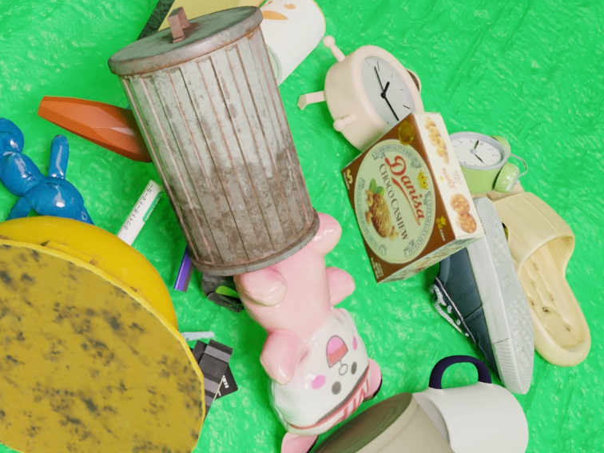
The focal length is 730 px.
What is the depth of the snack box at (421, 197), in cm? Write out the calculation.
Opposite edges: (385, 133), (435, 264)
Physical size across the view ≈ 15.2 cm
Size in the image = sqrt((435 - 385)^2 + (264 - 133)^2) = 140 px
Depth = focal length * physical size / size in the image = 730 * 15.2 / 140 = 79.3 cm
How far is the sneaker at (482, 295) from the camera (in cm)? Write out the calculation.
Opposite edges: (474, 198), (531, 380)
Physical size across the view ≈ 21.2 cm
Size in the image = sqrt((531 - 474)^2 + (380 - 198)^2) = 191 px
Depth = focal length * physical size / size in the image = 730 * 21.2 / 191 = 81.0 cm
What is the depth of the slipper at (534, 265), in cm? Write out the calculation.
Opposite edges: (520, 186), (576, 365)
Physical size across the view ≈ 22.7 cm
Size in the image = sqrt((576 - 520)^2 + (365 - 186)^2) = 188 px
Depth = focal length * physical size / size in the image = 730 * 22.7 / 188 = 88.1 cm
